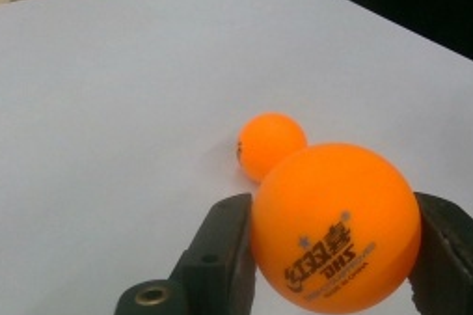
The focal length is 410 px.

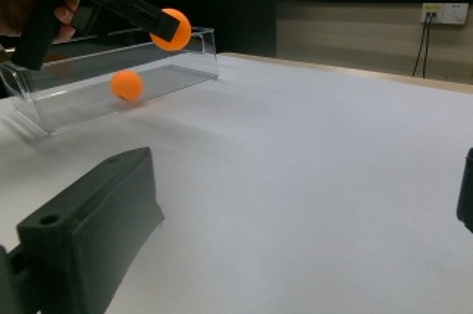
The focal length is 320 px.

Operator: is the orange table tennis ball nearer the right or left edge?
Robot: Left.
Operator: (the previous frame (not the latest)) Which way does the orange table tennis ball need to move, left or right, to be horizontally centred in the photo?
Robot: Left.
